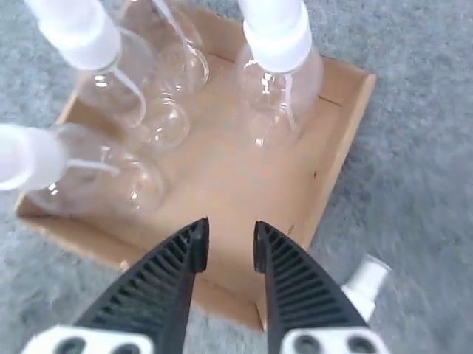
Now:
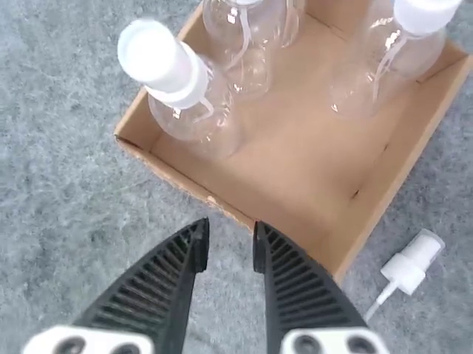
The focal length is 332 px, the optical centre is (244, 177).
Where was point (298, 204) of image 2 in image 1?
[235, 247]
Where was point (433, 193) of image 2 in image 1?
[371, 214]
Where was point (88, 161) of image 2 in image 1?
[10, 238]
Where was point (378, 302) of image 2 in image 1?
hidden
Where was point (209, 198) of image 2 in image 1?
[122, 262]
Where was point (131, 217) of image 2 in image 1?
[61, 288]
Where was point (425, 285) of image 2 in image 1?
[380, 313]
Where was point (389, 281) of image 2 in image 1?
hidden
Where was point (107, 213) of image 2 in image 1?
[36, 289]
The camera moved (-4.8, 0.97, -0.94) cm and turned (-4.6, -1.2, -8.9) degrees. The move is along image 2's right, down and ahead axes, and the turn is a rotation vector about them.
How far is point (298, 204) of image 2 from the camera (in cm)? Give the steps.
Same point in image 1: (235, 247)
Lens distortion: small
Corrected for the turn = (235, 247) rotated by (4.6, 1.2, 8.9) degrees = (233, 218)
Parallax in x = 233 − 298 = -65 px
Pixels from centre = 233 − 244 = -11 px
Depth = (focal length × move right − pixels from centre × move ahead) ÷ parallax = (332 × (-4.8) − (-11) × (-0.94)) ÷ (-65) = (-1593.6 − 10.34) ÷ (-65) = -1603.94 ÷ (-65) = 24.7 cm
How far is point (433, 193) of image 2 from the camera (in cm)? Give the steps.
Same point in image 1: (371, 214)
Lens distortion: small
Corrected for the turn = (371, 214) rotated by (4.6, 1.2, 8.9) degrees = (373, 207)
Parallax in x = 373 − 433 = -60 px
Pixels from centre = 373 − 244 = 129 px
Depth = (focal length × move right − pixels from centre × move ahead) ÷ parallax = (332 × (-4.8) − 129 × (-0.94)) ÷ (-60) = (-1593.6 − (-121.26)) ÷ (-60) = -1472.34 ÷ (-60) = 24.5 cm
